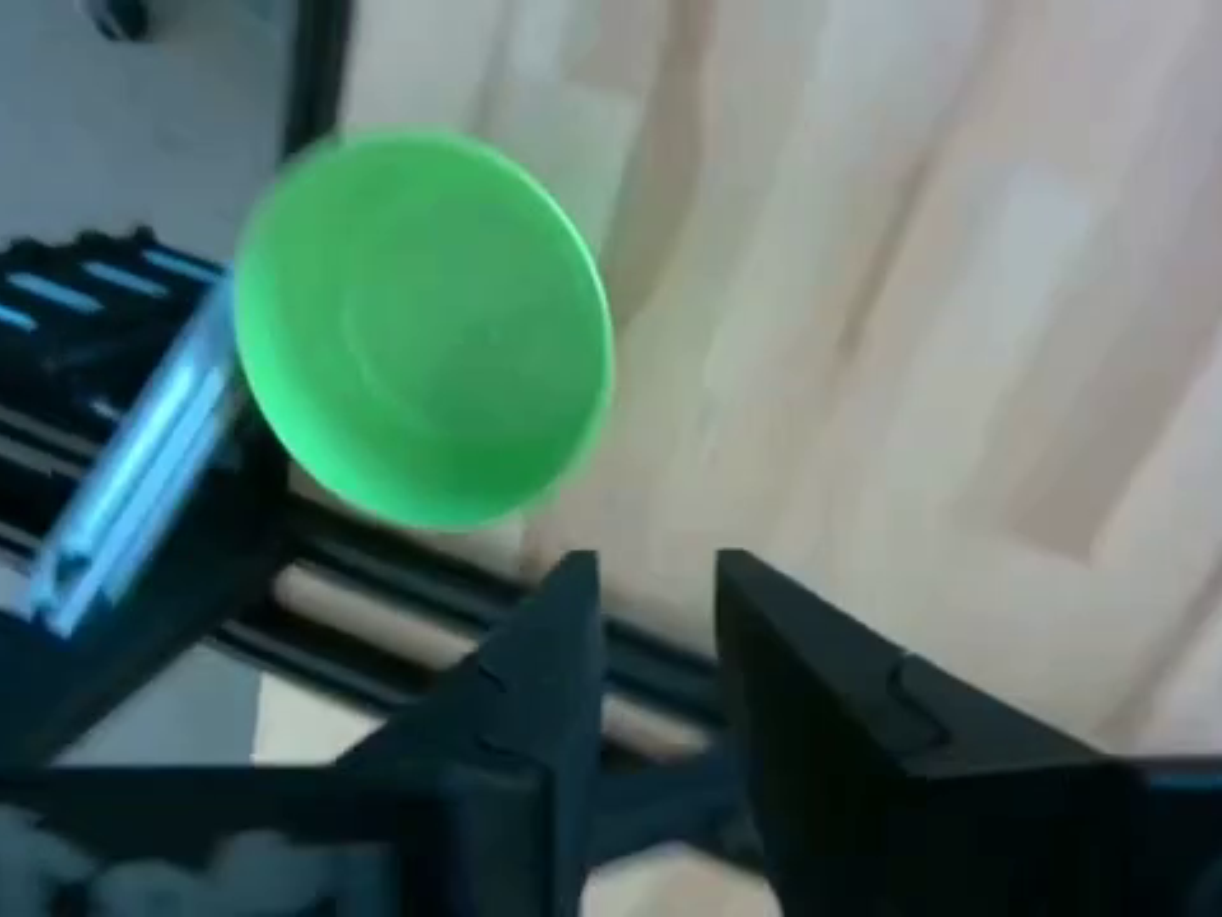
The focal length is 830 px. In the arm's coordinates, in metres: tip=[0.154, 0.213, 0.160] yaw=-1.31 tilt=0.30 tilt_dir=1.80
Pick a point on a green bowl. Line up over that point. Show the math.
Green bowl: pixel (423, 319)
Where the gripper would land: (792, 337)
Offset right in the picture ≈ -0.122 m
Offset up in the picture ≈ 0.000 m
Picture right, in the arm's axes = (cos(yaw), sin(yaw)) = (cos(-1.31), sin(-1.31)) = (0.258, -0.966)
Picture up, in the arm's axes = (-sin(yaw), cos(yaw)) = (0.966, 0.258)
Move = offset right · picture right + offset up · picture up = -0.122 · (0.258, -0.966) + 0.000 · (0.966, 0.258) = (-0.031, 0.118) m
Goal = tip + move = (0.154, 0.213) + (-0.031, 0.118) = (0.123, 0.331) m
Distance to move = √((-0.031)² + 0.118²) = 0.122 m
Lined up before moving (within 0.02 m)? 0.122 ≥ 0.02, so no
